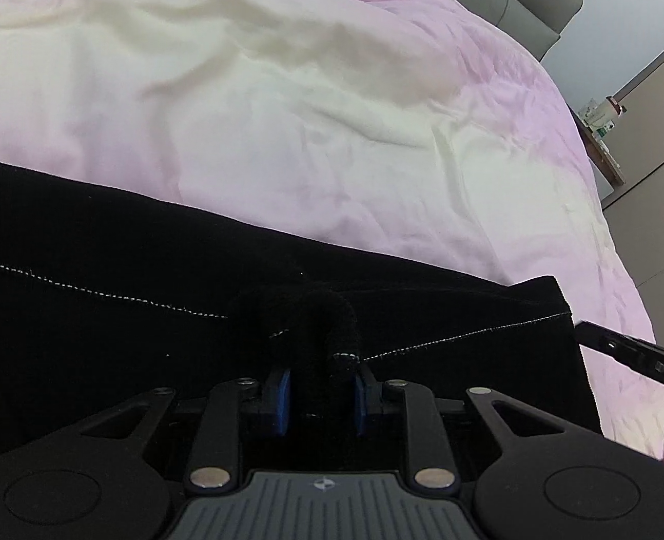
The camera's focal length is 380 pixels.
Q1. Please tell me the depth of the black pants near [64, 316] as seen from the camera.
A1. 11.4 centimeters

Q2. Please tell me the depth of the point at [233, 415] as seen from the camera.
A2. 8.1 centimeters

Q3. Please tell me the depth of the point at [59, 452] as seen from the camera.
A3. 5.6 centimeters

Q4. Please tell me the depth of the point at [379, 242] as seen from the camera.
A4. 24.6 centimeters

Q5. Please tell me the depth of the point at [600, 88] as seen from the camera.
A5. 138.6 centimeters

Q6. Please tell me the depth of the point at [608, 127] as seen from the camera.
A6. 126.7 centimeters

Q7. How far back from the lens is the point at [625, 157]?
A7. 145.3 centimeters

